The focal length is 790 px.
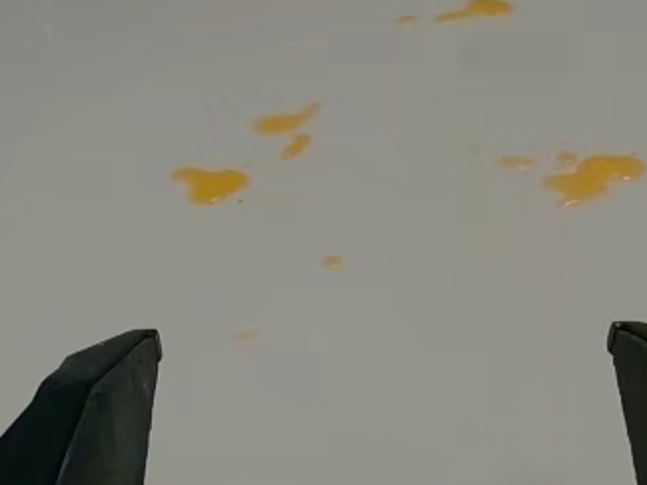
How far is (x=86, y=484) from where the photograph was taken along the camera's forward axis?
8.7cm

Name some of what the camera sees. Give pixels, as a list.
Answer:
- water spots (596, 176)

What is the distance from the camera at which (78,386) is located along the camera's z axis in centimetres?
9.4

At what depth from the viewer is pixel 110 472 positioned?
0.314 feet

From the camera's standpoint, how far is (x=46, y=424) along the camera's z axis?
87mm
